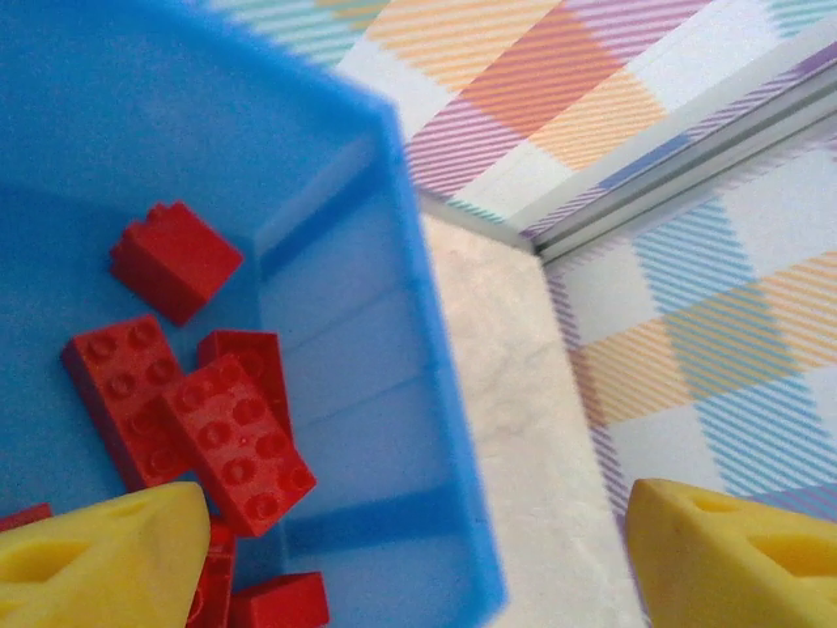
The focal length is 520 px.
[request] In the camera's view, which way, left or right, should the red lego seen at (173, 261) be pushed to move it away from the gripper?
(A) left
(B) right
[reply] A
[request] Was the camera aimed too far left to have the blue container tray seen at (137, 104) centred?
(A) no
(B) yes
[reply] A
